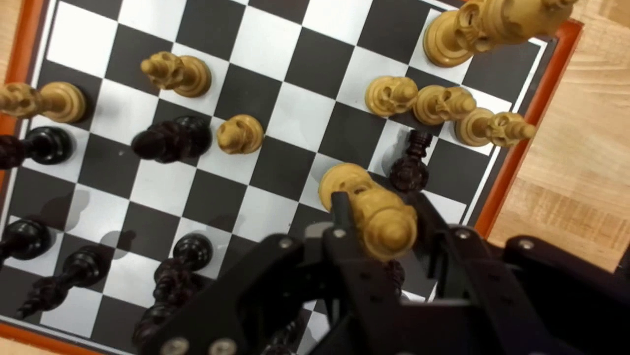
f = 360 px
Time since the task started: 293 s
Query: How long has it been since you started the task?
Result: 293 seconds.
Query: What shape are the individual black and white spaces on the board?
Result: They are square.
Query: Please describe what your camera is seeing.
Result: From above, I see my dark gripper at a light-coloured chess piece, over a black-and-white board with light and dark pieces on a wooden surface.
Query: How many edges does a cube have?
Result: Twelve edges.
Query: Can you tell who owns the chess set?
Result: No, the photo can't show that.
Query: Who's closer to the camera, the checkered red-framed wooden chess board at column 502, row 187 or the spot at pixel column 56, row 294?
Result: the spot at pixel column 56, row 294
